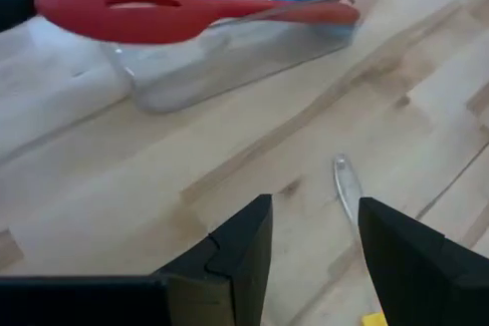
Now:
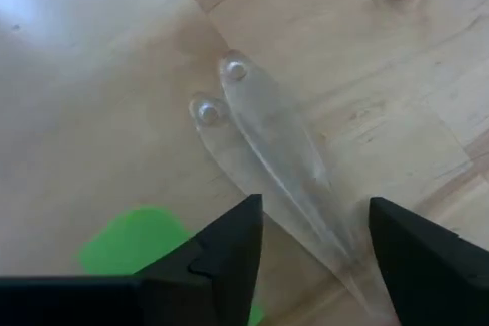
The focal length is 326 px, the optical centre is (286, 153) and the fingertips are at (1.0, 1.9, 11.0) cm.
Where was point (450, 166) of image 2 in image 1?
[320, 277]
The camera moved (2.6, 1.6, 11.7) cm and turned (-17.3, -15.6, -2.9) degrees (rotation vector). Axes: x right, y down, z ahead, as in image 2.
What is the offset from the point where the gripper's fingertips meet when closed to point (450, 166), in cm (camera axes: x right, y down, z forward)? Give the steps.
Match in image 1: (320, 277)
Lens distortion: small
Without the rotation = (320, 277) rotated by (17.3, 15.6, 2.9) degrees = (406, 181)
Disparity in x = 406 − 450 = -44 px
Pixels from centre = 406 − 286 = 120 px
Depth = (focal length × move right − pixels from centre × move ahead) ÷ disparity = (326 × 2.6 − 120 × 11.7) ÷ (-44) = (847.6 − 1404) ÷ (-44) = -556.4 ÷ (-44) = 12.6 cm
Right of the camera = (x − centre x) × depth ÷ focal length = (450 − 286) × 12.6 ÷ 326 = 6.3 cm
Down from the camera = (y − centre y) × depth ÷ focal length = (166 − 153) × 12.6 ÷ 326 = 0.5 cm
From the fingertips = (right, down, depth) − fingertips = (6.3, 0.5, 12.6) − (1.0, 1.9, 11.0) = (5.3, -1.4, 1.6) cm
If I closed now, would that point be between the fingertips? no
